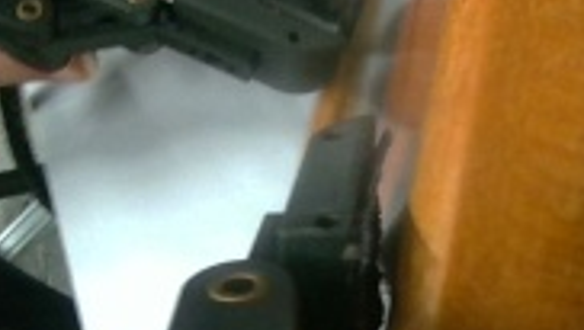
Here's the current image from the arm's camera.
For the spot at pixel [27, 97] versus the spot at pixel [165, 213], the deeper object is the spot at pixel [27, 97].
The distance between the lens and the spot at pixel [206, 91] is 26.2 cm.
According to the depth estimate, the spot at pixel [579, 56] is 8.1 cm from the camera.
